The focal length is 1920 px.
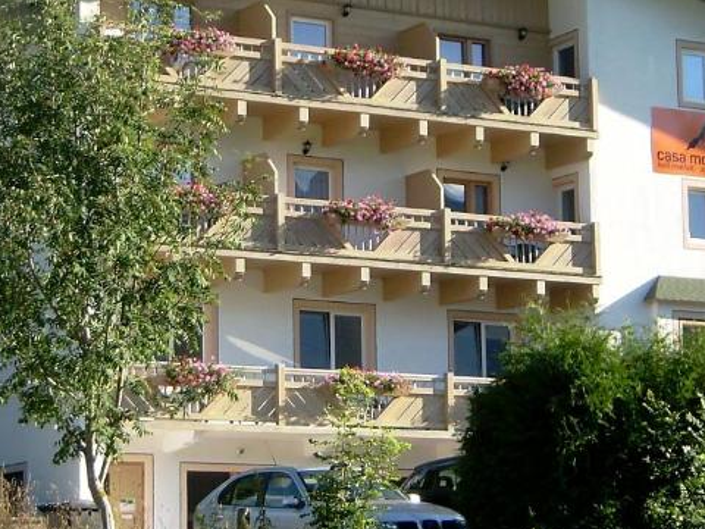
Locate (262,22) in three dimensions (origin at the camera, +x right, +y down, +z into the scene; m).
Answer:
(-1.73, -4.62, 36.57)

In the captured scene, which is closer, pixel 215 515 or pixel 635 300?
pixel 215 515

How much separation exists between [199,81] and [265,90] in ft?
49.1

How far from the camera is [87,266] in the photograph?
19.4 metres

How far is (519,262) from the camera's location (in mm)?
37706

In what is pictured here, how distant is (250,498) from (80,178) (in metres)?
8.43

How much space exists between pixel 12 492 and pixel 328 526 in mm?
5490

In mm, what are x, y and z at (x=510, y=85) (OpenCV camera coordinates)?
(3122, -3530, 37946)

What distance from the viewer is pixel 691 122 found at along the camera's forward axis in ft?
132

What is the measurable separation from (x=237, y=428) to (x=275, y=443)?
55.7 inches

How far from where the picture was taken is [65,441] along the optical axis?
19682 mm

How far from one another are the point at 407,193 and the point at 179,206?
18.6 meters

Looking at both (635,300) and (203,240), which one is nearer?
(203,240)

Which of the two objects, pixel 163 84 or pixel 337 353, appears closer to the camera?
pixel 163 84

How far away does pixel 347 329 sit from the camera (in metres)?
37.3

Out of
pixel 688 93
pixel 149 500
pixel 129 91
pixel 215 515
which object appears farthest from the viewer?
pixel 688 93

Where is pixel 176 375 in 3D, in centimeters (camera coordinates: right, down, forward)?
(-207, 131, 2269)

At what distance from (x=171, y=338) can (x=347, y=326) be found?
17.5 m

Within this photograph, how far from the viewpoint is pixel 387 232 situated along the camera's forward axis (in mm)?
36516

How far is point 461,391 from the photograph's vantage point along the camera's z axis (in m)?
36.6

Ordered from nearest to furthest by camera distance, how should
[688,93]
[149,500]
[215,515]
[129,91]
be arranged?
[129,91], [215,515], [149,500], [688,93]

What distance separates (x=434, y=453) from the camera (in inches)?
1447

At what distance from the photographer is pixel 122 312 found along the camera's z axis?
19670 millimetres
